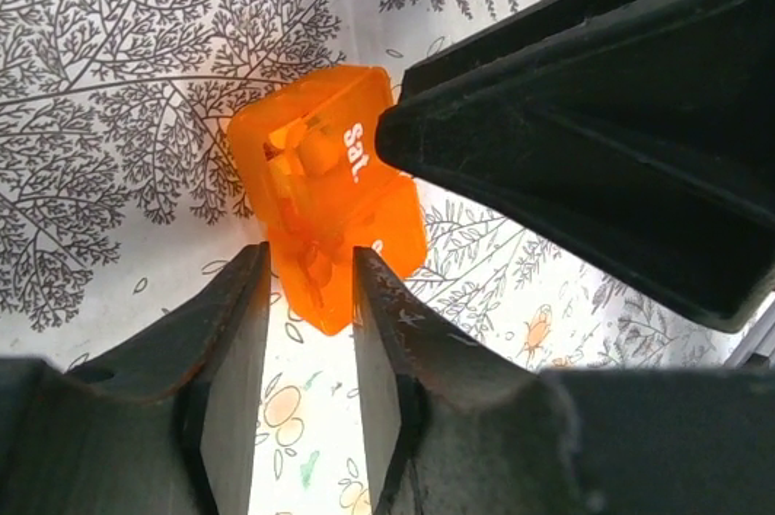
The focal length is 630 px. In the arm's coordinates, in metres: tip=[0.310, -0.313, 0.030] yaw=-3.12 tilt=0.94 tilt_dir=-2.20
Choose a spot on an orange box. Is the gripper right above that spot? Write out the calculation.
Orange box: pixel (334, 202)
Where the gripper would land: (308, 259)
Error right in the image ≈ 0.002 m
Error up in the image ≈ 0.015 m
Image right, in the arm's axes = (cos(yaw), sin(yaw)) = (cos(-3.12), sin(-3.12)) = (-1.000, -0.022)
Image up, in the arm's axes = (-sin(yaw), cos(yaw)) = (0.022, -1.000)
Move = error right × image right + error up × image up = 0.002 × (-1.000, -0.022) + 0.015 × (0.022, -1.000) = (-0.002, -0.015) m
Target = tip + move = (0.310, -0.313) + (-0.002, -0.015) = (0.308, -0.328) m
Distance to move = √((-0.002)² + (-0.015)²) = 0.015 m
Lined up (within 0.02 m)? 0.015 < 0.02, so yes
